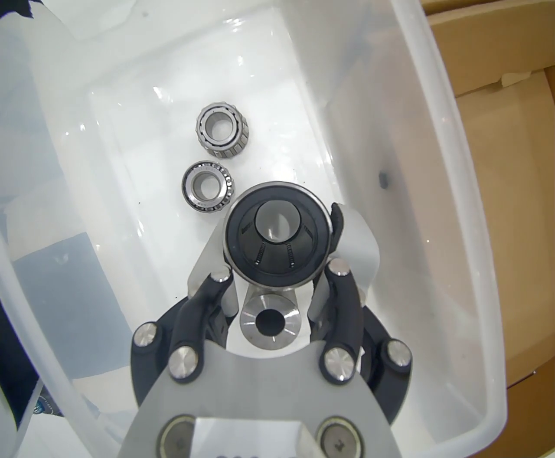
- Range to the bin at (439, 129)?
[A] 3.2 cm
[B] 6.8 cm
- B
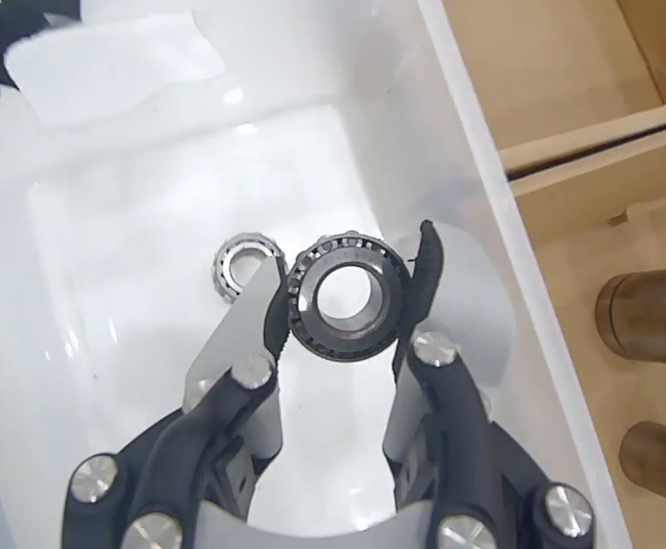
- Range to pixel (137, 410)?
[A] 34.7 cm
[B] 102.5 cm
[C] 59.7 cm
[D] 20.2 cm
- D
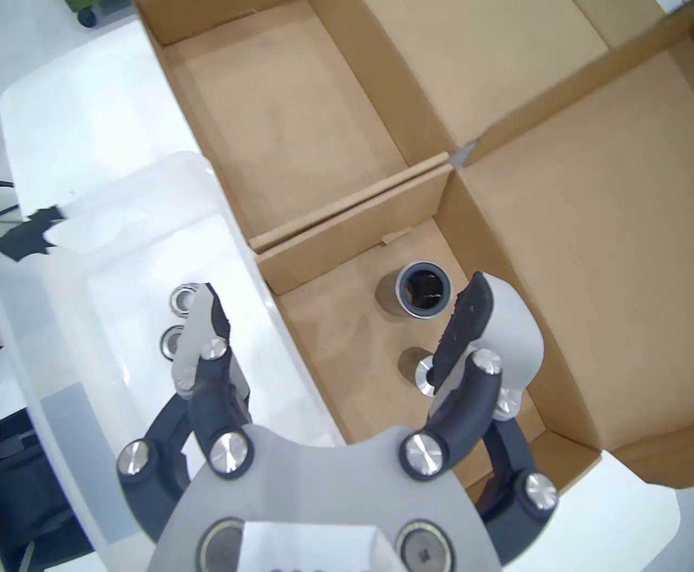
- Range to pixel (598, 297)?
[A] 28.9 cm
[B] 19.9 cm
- B
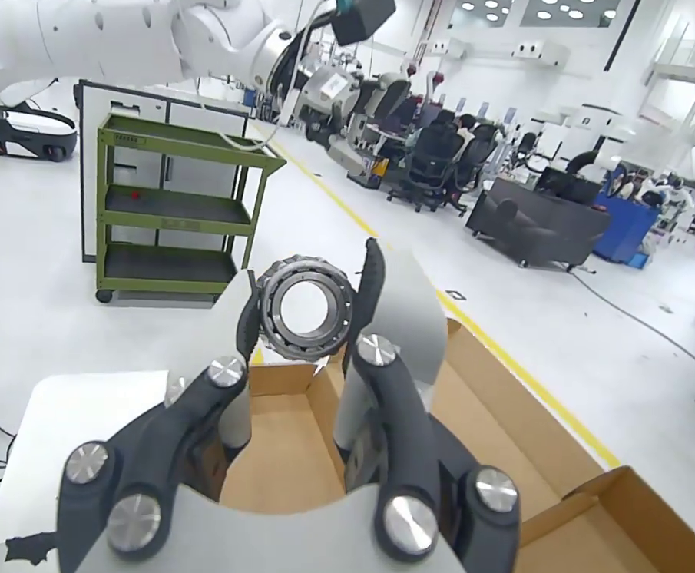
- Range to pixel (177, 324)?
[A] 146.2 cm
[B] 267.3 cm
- A
